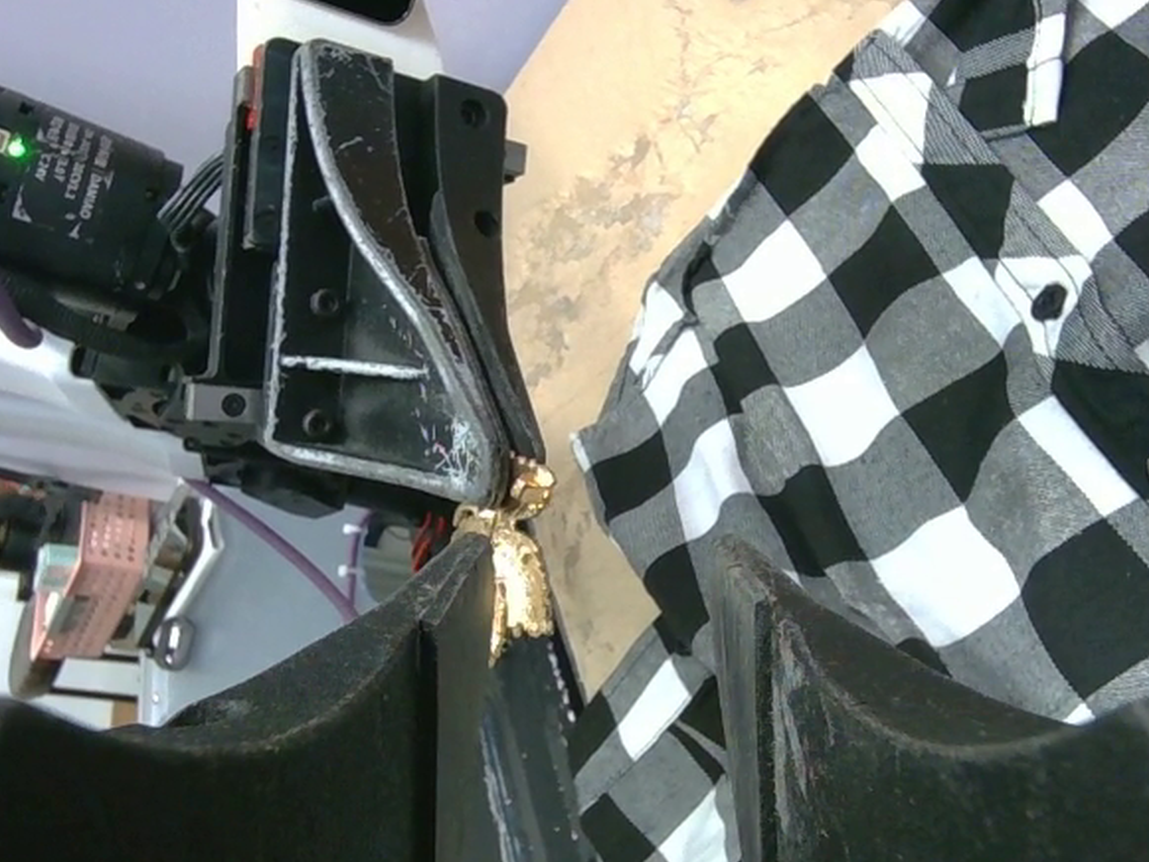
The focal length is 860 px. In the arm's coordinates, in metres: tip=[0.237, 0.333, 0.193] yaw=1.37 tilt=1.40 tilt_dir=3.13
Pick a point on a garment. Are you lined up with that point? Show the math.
Garment: pixel (1027, 372)
Going straight down, the gripper lands at: (1030, 669)
Error right in the picture ≈ 0.022 m
Error up in the picture ≈ 0.087 m
Picture right, in the arm's axes = (cos(yaw), sin(yaw)) = (cos(1.37), sin(1.37)) = (0.199, 0.980)
Picture up, in the arm's axes = (-sin(yaw), cos(yaw)) = (-0.980, 0.199)
Move = error right × picture right + error up × picture up = 0.022 × (0.199, 0.980) + 0.087 × (-0.980, 0.199) = (-0.081, 0.039) m
Goal = tip + move = (0.237, 0.333) + (-0.081, 0.039) = (0.156, 0.372) m
Distance to move = √((-0.081)² + 0.039²) = 0.090 m
Lined up (within 0.02 m)? 0.090 ≥ 0.02, so no
